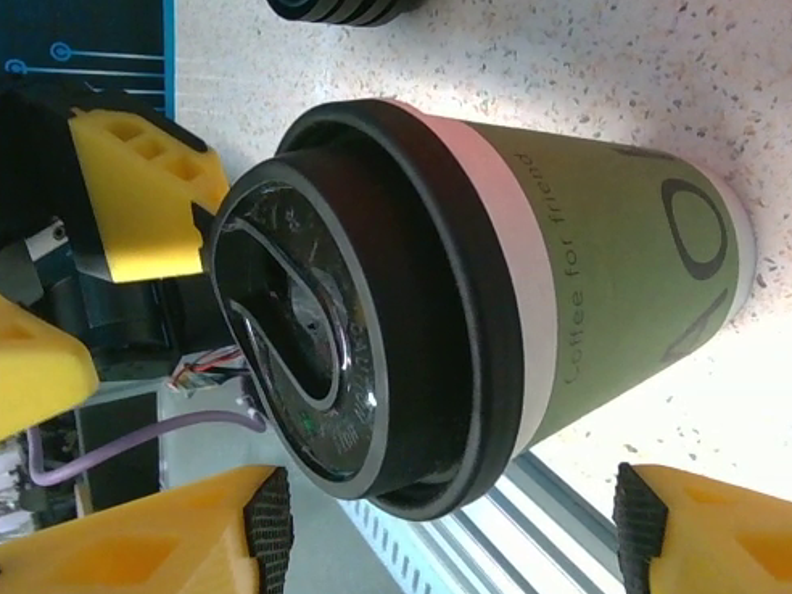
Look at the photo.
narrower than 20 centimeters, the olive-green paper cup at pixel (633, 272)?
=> Yes.
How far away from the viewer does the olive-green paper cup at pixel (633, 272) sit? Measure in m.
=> ~0.133 meters.
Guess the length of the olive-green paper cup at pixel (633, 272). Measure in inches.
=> ~4.3 inches.
